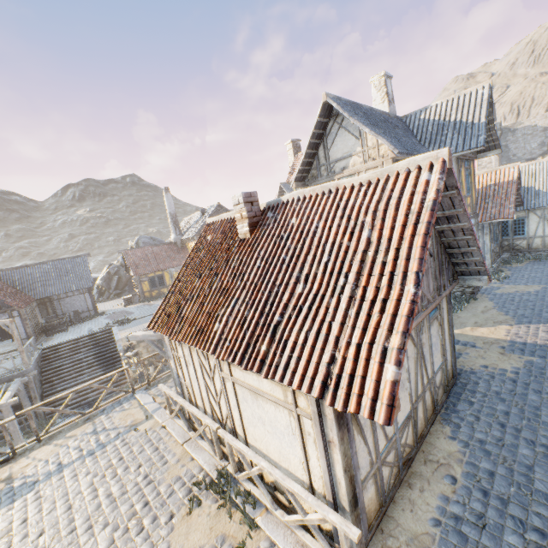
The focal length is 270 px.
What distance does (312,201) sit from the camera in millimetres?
6344

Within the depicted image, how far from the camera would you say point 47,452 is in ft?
27.0

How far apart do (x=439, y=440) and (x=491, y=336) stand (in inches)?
234

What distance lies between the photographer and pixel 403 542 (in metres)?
4.45

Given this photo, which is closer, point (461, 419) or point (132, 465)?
point (461, 419)

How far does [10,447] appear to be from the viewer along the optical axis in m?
8.32

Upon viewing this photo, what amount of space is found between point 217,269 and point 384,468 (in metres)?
5.79

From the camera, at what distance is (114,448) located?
7891 mm

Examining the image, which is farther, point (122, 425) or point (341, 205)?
point (122, 425)

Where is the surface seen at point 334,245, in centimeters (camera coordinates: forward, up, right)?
(515, 54, 114)

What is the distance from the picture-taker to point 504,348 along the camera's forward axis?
9.12 meters

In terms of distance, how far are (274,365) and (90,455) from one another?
7.19 meters

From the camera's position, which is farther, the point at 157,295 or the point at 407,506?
the point at 157,295

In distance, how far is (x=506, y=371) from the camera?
26.3 ft

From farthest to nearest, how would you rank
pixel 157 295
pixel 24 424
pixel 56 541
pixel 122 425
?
pixel 157 295 > pixel 24 424 > pixel 122 425 > pixel 56 541

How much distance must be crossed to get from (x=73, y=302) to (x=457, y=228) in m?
30.8

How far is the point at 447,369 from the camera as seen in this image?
7465 millimetres

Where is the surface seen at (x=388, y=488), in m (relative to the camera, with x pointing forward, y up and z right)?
(5.04, -3.94, 2.10)

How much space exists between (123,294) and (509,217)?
39.2m

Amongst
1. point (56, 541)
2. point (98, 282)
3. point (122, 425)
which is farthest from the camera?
point (98, 282)

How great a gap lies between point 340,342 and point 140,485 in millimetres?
6231

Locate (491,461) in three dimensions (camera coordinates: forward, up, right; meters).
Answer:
(5.49, -3.75, 4.37)

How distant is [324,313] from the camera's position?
441 centimetres
